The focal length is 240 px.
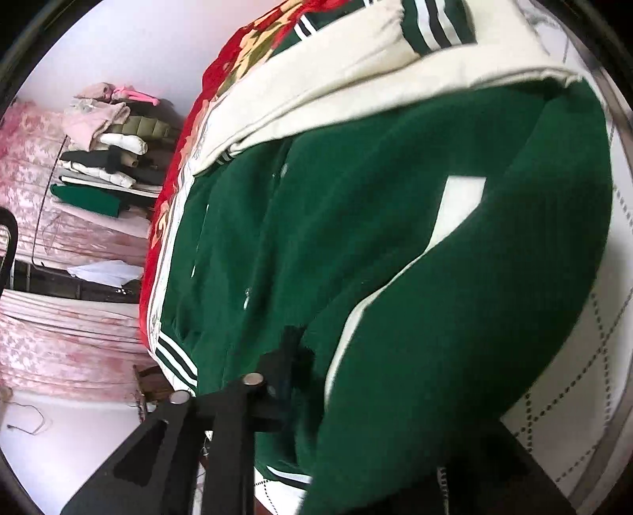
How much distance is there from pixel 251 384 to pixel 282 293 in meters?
0.100

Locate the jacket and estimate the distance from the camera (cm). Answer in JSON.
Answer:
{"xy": [356, 246], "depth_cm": 13.9}

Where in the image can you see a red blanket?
(222, 67)

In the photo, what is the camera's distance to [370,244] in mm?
134

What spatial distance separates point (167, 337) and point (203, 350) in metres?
0.145

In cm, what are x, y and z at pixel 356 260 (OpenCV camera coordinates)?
(2.3, -0.4, 13.8)

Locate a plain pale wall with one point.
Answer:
(131, 43)

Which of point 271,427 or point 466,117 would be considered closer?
point 271,427

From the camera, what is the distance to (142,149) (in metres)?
1.022

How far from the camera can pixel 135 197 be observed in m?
1.171

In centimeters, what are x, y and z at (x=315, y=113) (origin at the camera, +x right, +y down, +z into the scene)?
(-0.1, -14.6, 19.5)

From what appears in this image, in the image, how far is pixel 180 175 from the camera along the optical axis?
21.57 inches

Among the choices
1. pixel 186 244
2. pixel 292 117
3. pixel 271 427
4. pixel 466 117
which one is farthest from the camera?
pixel 186 244

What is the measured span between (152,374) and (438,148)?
2.105 metres

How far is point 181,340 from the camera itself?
0.953 feet

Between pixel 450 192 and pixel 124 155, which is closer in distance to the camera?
pixel 450 192

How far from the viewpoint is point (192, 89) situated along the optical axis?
1080 mm

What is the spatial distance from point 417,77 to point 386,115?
45 mm

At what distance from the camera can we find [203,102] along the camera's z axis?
63.0cm

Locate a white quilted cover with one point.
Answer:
[573, 356]

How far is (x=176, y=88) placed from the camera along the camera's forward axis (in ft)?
3.416
